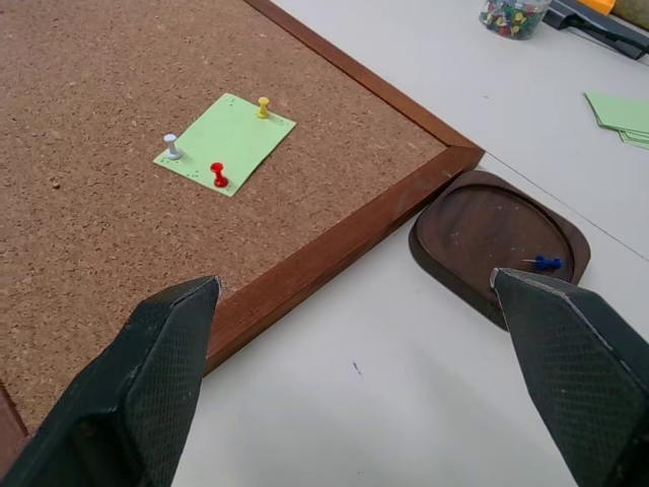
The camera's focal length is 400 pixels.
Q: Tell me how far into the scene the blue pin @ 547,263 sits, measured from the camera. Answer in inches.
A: 8.4 inches.
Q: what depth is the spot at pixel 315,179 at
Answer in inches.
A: 9.0 inches.
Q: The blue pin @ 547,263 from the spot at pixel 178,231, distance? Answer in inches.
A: 7.6 inches.
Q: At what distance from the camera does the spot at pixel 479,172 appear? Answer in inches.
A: 9.8 inches.
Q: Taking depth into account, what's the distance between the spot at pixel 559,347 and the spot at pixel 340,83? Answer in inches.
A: 9.9 inches.
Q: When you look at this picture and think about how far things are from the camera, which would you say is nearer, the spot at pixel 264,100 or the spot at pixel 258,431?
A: The spot at pixel 258,431.
